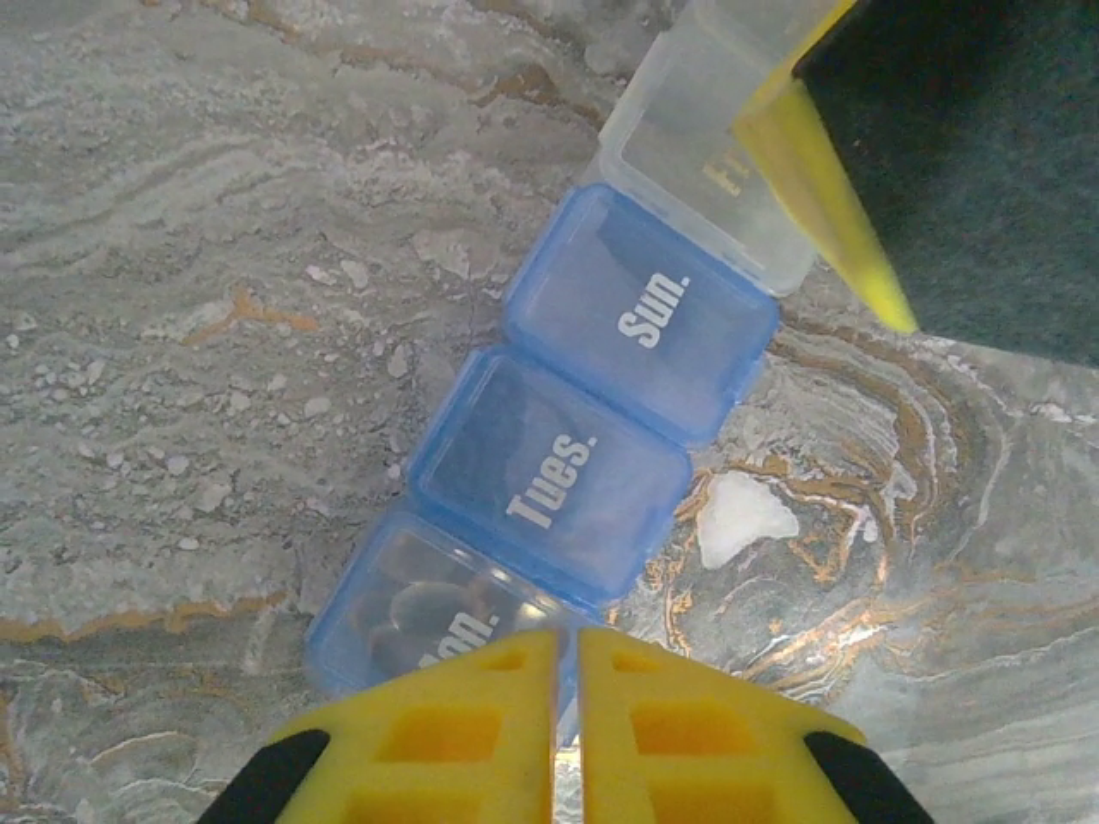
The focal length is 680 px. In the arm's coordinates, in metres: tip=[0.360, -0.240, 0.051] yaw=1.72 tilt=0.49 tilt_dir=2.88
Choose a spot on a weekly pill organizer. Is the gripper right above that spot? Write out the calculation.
Weekly pill organizer: pixel (550, 472)
Going straight down, the gripper lands at: (551, 638)
Error right in the image ≈ -0.001 m
Error up in the image ≈ 0.025 m
Image right, in the arm's axes = (cos(yaw), sin(yaw)) = (cos(1.72), sin(1.72)) = (-0.149, 0.989)
Image up, in the arm's axes = (-sin(yaw), cos(yaw)) = (-0.989, -0.149)
Move = error right × image right + error up × image up = -0.001 × (-0.149, 0.989) + 0.025 × (-0.989, -0.149) = (-0.025, -0.005) m
Target = tip + move = (0.360, -0.240) + (-0.025, -0.005) = (0.335, -0.245) m
Length of the move = √((-0.025)² + (-0.005)²) = 0.025 m
Lined up (within 0.02 m)? 0.025 ≥ 0.02, so no
